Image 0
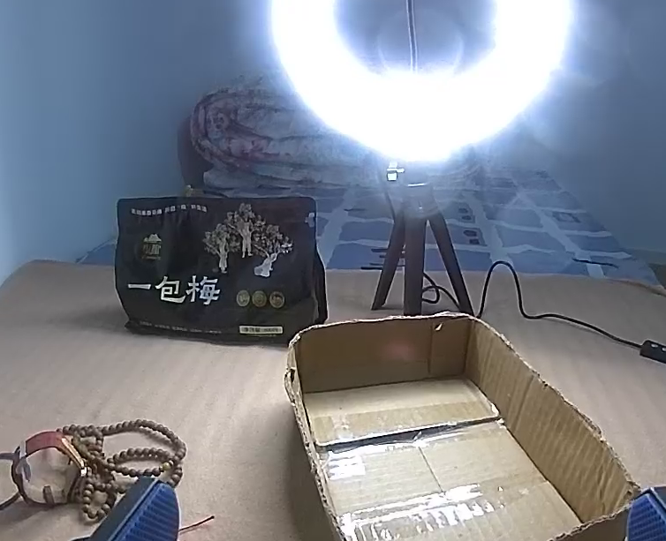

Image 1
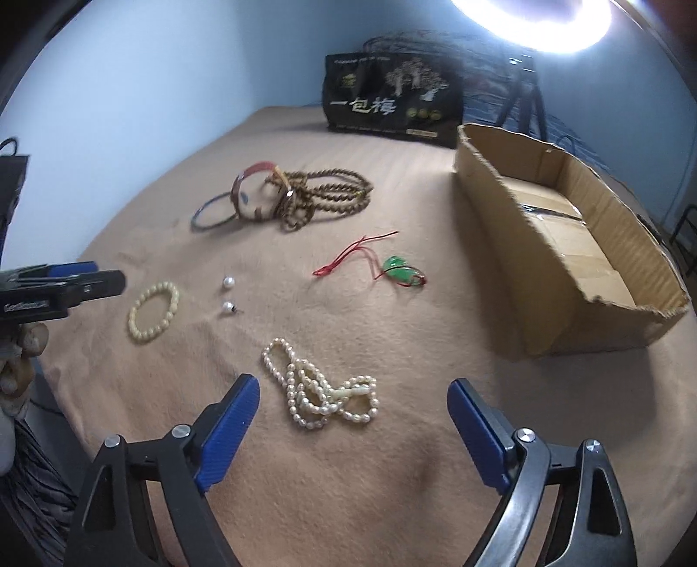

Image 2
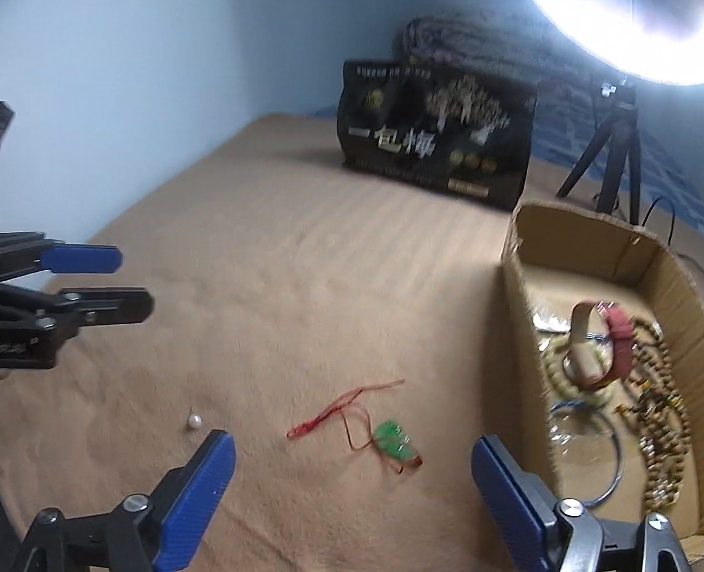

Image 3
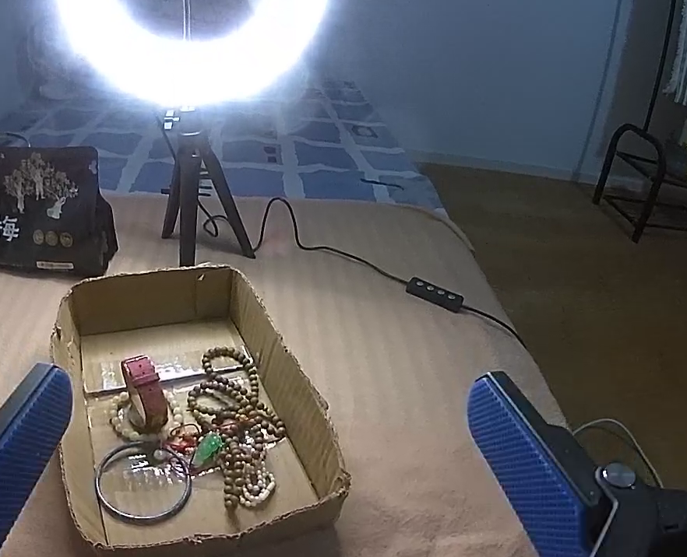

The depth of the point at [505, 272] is 134.1 cm.
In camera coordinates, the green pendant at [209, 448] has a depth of 33.0 cm.
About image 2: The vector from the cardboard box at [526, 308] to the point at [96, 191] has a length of 54.8 cm.
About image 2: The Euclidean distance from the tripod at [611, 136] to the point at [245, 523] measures 46.5 cm.
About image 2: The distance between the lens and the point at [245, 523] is 15.3 cm.
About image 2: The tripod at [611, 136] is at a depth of 26.4 cm.
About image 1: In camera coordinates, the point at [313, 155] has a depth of 33.2 cm.
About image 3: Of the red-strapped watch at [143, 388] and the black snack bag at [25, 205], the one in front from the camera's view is the red-strapped watch.
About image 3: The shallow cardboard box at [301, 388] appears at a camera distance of 35.4 cm.
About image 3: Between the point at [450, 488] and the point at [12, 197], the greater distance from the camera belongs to the point at [12, 197].
